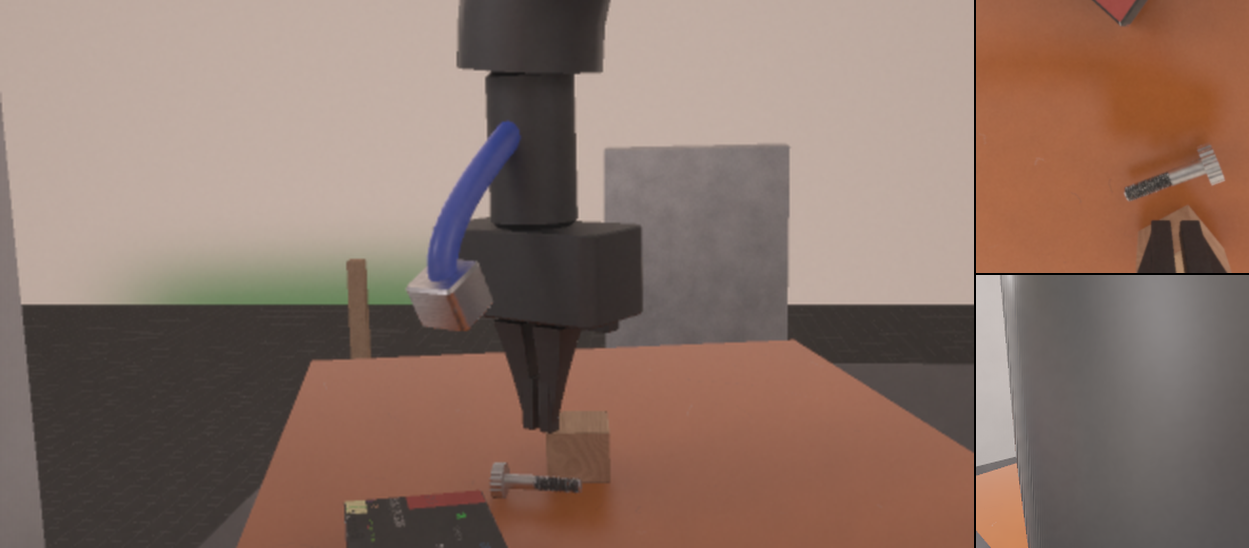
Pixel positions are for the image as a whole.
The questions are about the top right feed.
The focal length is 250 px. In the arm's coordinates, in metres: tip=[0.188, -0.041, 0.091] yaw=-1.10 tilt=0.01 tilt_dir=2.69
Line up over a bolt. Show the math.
Bolt: at (1179, 175)
Where the gripper would land: (1168, 175)
Gap right in the image ≈ 0.003 m
Gap up in the image ≈ 0.008 m
Image right, in the arm's axes = (cos(yaw), sin(yaw)) = (cos(-1.10), sin(-1.10)) = (0.454, -0.891)
Image up, in the arm's axes = (-sin(yaw), cos(yaw)) = (0.891, 0.454)
Move = gap right * image right + gap up * image up = 0.003 * (0.454, -0.891) + 0.008 * (0.891, 0.454) = (0.008, 0.001) m
New position = tip + move = (0.188, -0.041) + (0.008, 0.001) = (0.196, -0.040) m
Length of the move = sqrt(0.008^2 + 0.001^2) = 0.008 m
Already lined up (within 0.02 m)? 0.008 < 0.02, so yes
